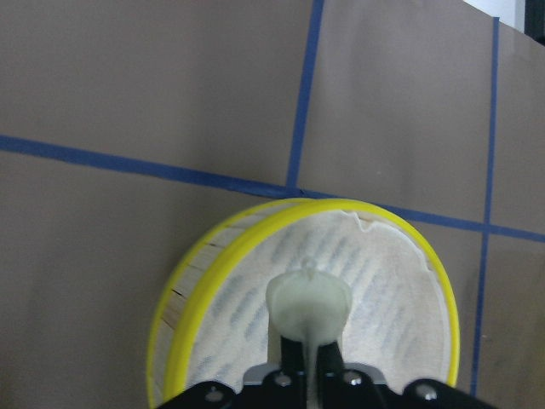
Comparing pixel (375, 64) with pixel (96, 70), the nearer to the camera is pixel (96, 70).
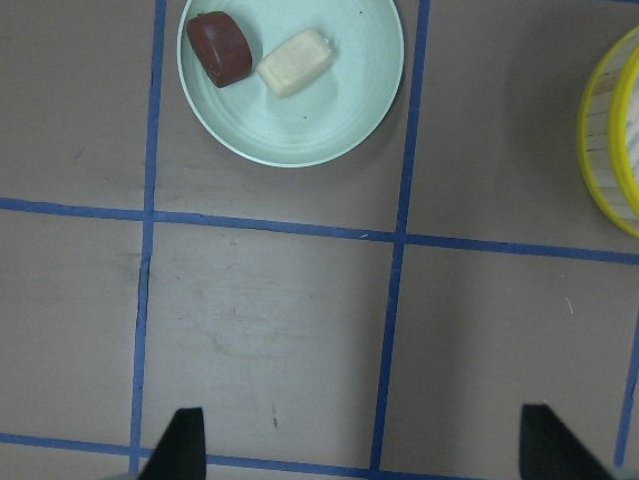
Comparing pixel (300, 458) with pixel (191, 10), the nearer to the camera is pixel (191, 10).
